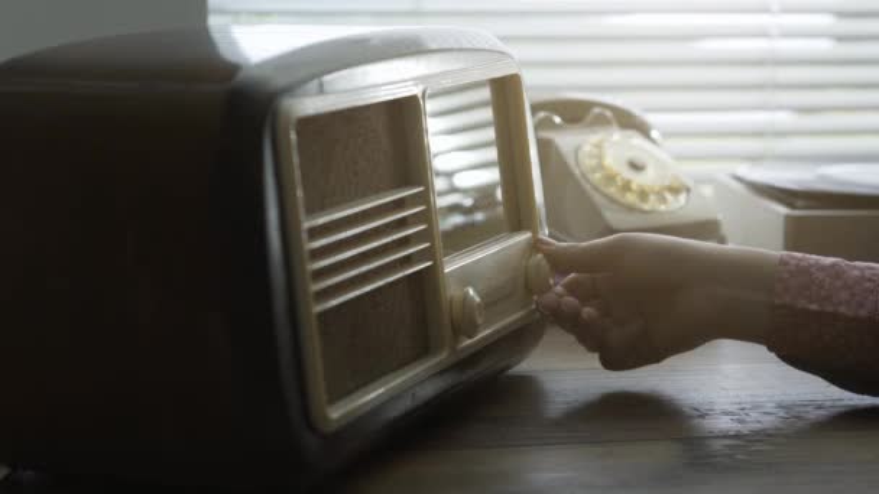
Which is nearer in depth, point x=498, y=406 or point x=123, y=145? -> point x=123, y=145
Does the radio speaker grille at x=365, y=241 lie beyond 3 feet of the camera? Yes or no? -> Yes
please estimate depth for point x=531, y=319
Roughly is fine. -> About 5 feet.
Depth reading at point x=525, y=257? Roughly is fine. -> Point x=525, y=257 sits about 5 feet away.
